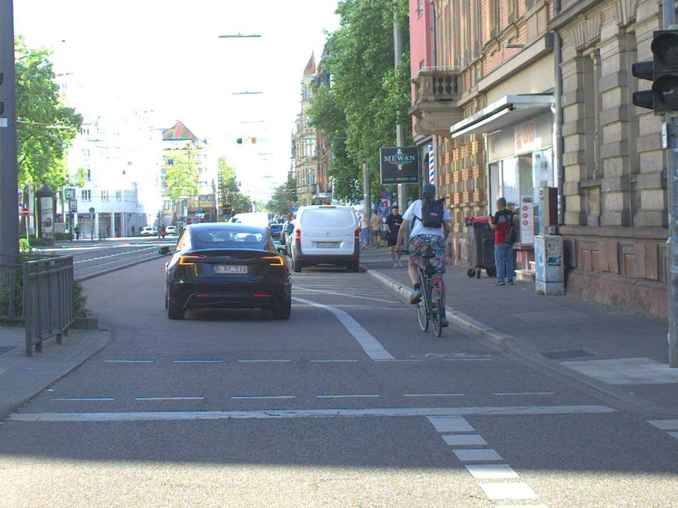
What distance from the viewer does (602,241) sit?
1159 inches

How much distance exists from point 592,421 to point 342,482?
3253 mm

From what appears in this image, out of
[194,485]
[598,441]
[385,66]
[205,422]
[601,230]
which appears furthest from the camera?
[385,66]

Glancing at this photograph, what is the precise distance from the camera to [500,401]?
13.6 meters

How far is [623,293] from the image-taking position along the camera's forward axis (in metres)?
26.9

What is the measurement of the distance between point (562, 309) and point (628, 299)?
55.6 inches

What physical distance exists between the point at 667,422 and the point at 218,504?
14.2 feet

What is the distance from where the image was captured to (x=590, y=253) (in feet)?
99.3

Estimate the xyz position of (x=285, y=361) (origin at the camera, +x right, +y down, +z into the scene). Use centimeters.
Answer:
(-55, 108, 1815)

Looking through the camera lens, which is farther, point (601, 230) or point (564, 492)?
point (601, 230)

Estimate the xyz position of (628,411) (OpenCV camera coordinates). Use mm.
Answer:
(2105, 1133, 12957)

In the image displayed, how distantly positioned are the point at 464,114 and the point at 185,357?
2981 centimetres

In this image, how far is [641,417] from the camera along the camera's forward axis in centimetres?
1244

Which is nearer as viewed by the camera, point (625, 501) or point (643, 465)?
point (625, 501)

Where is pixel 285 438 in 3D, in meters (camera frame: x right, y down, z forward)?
(-0.35, 1.19, 11.53)

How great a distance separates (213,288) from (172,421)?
505 inches

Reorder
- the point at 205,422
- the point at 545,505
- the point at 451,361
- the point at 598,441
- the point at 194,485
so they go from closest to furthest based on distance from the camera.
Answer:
the point at 545,505
the point at 194,485
the point at 598,441
the point at 205,422
the point at 451,361

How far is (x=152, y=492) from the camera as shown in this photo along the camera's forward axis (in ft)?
30.7

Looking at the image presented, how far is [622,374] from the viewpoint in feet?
52.6

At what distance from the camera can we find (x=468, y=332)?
2287cm

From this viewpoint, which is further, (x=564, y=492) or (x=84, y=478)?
(x=84, y=478)

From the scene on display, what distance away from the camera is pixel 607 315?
77.5ft

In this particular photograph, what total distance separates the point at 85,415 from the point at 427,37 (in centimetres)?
4843
